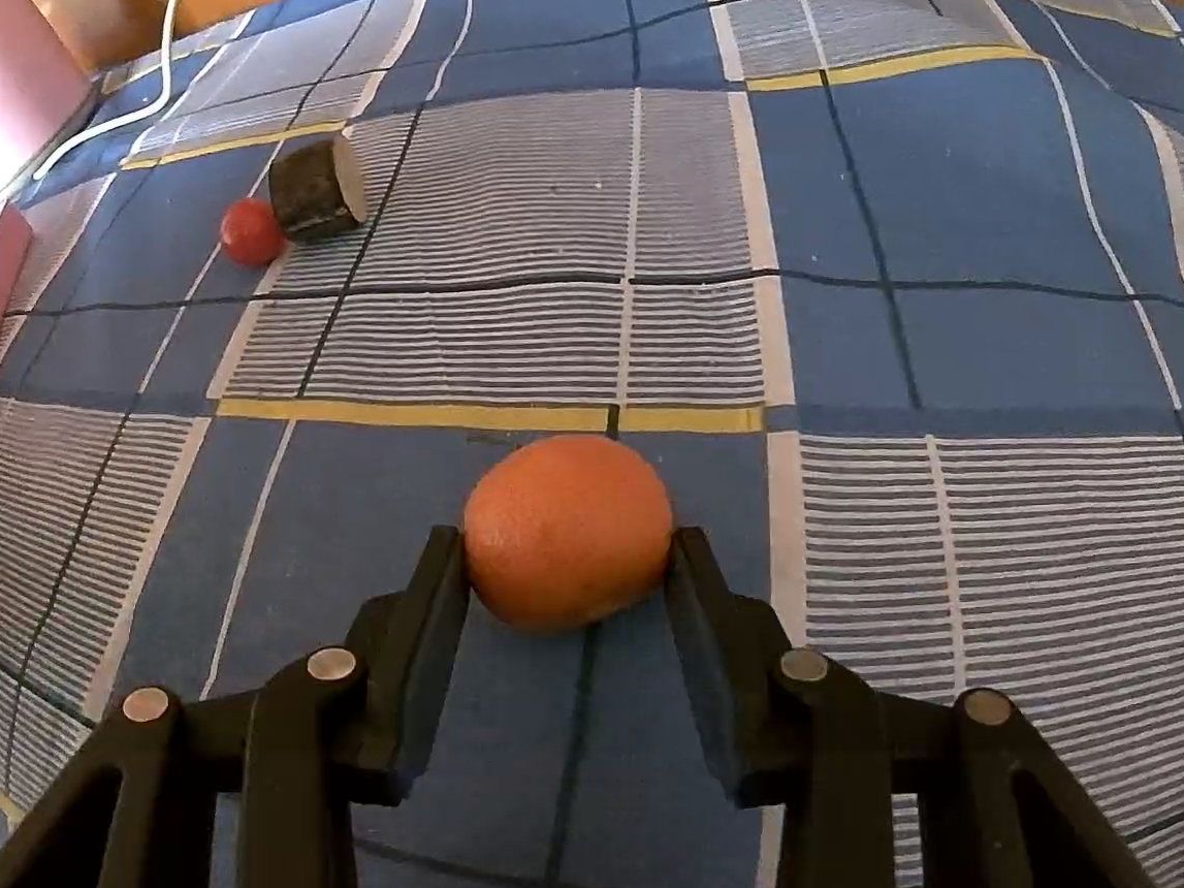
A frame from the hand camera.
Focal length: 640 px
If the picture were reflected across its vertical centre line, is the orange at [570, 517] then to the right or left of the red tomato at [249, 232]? left
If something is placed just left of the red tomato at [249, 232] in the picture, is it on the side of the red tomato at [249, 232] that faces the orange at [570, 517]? no
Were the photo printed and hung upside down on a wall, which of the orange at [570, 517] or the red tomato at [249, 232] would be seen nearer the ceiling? the orange
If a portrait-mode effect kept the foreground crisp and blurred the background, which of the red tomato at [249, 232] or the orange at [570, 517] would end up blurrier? the red tomato
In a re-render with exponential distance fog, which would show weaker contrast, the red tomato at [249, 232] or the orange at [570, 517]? the red tomato
